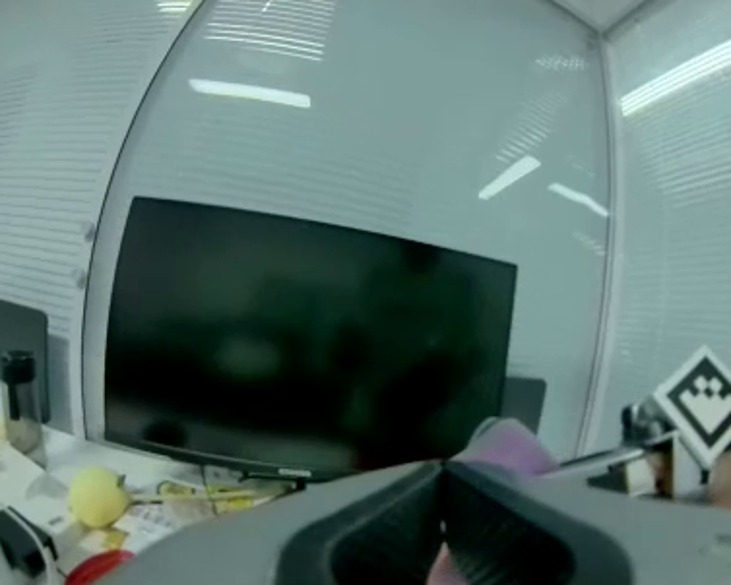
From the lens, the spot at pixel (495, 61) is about 697mm away.
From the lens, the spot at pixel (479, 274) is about 449mm away.
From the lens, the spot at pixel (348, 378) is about 420mm away.
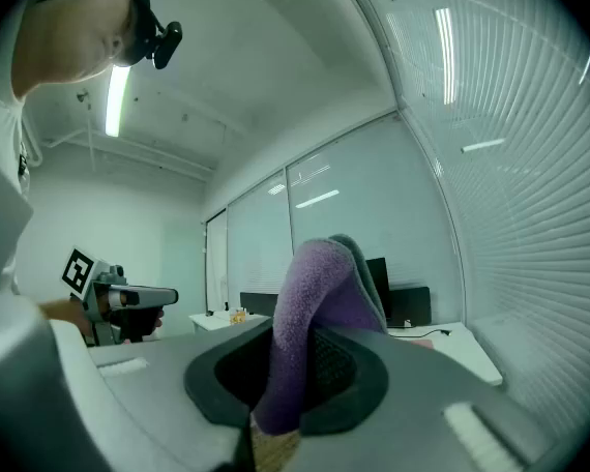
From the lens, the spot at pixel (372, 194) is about 1176mm away.
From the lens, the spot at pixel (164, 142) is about 2325mm away.
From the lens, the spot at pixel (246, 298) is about 1929mm away.
